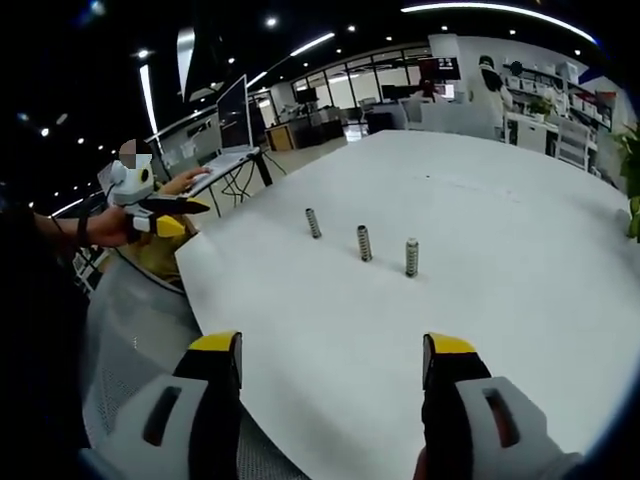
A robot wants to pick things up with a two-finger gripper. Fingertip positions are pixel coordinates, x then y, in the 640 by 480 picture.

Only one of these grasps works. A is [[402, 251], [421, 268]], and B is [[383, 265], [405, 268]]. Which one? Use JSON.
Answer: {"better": "A", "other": "finger_hits_object"}

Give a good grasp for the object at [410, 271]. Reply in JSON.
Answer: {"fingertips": [[401, 271], [421, 248]]}

